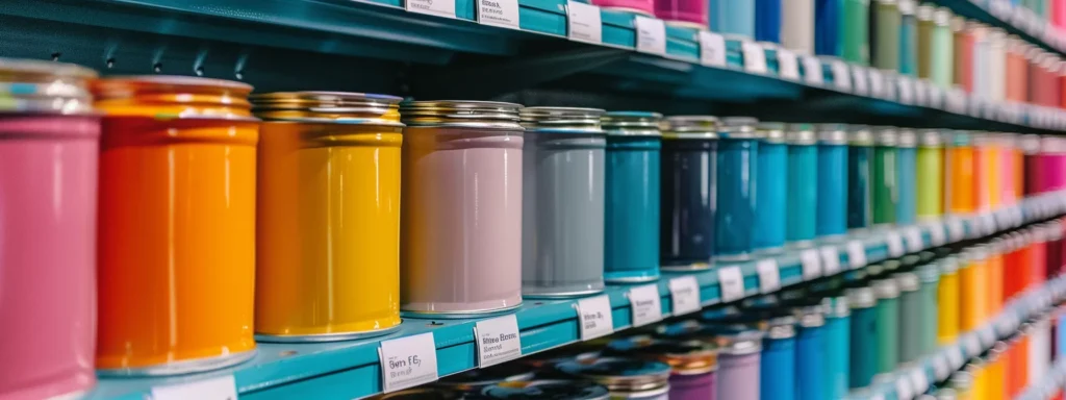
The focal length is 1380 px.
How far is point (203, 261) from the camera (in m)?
0.821
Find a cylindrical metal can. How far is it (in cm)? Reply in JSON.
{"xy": [175, 225], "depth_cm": 80.8}
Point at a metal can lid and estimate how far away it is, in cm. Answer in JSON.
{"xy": [327, 106], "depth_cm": 89.5}
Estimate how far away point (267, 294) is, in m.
0.913
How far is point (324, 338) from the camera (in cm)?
91.3
